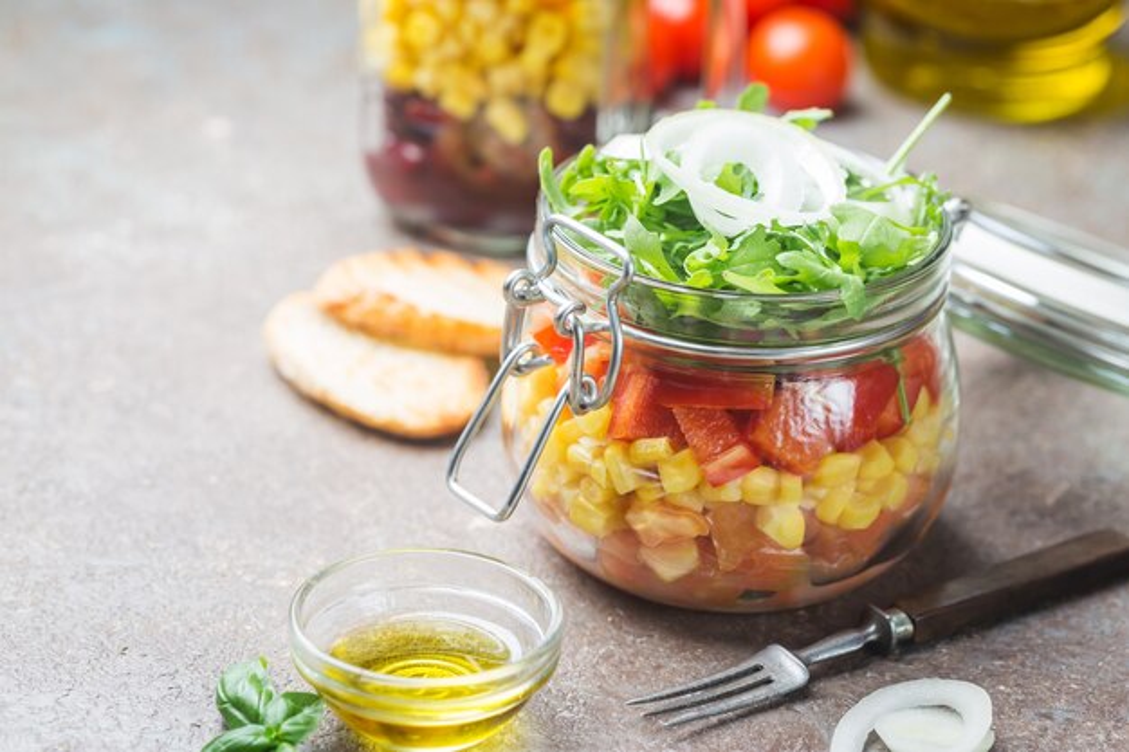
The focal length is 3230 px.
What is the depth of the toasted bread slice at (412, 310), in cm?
85.2
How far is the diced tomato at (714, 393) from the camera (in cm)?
70.3
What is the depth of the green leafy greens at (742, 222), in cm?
71.0
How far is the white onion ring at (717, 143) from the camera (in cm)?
72.7
